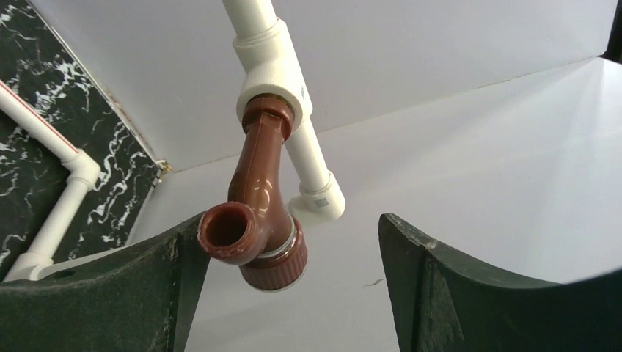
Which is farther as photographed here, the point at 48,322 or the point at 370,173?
the point at 370,173

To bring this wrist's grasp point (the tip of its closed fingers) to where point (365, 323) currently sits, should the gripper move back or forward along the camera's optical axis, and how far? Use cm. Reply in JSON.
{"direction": "forward", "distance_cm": 22.6}

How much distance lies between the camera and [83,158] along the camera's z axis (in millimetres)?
471

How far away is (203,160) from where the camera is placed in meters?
0.746

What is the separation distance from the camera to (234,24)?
168mm

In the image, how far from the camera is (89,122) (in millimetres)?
539

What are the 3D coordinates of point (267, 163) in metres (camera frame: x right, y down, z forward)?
(-0.019, -0.007, 0.139)

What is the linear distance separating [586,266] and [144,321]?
0.434 metres

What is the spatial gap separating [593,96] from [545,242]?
335 mm

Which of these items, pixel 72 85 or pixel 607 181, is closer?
pixel 607 181

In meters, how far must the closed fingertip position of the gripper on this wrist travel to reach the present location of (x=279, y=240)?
0.014

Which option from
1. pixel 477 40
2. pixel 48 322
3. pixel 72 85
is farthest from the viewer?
pixel 477 40

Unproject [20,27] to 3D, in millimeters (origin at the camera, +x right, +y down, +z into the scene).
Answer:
(-426, -223, 463)

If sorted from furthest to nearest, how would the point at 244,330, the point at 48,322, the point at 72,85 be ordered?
1. the point at 72,85
2. the point at 244,330
3. the point at 48,322

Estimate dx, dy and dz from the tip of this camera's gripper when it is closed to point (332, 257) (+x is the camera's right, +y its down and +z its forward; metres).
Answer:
(0.038, 0.094, 0.305)

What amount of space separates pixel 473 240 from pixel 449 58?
38.9cm

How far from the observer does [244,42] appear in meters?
0.170

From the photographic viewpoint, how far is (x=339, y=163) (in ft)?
1.991

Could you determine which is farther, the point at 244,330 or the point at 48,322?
the point at 244,330

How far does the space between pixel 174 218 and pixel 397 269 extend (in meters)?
0.594

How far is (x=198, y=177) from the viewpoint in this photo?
2.345 ft

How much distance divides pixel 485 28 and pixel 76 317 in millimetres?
719

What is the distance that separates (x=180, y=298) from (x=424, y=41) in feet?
2.085

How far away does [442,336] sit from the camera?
0.078 m

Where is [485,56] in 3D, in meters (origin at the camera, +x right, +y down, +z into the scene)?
(0.344, -0.242, 0.624)

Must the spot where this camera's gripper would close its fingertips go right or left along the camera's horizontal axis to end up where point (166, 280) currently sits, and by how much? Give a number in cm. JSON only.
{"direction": "left", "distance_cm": 3.7}

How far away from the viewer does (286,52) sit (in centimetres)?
18.0
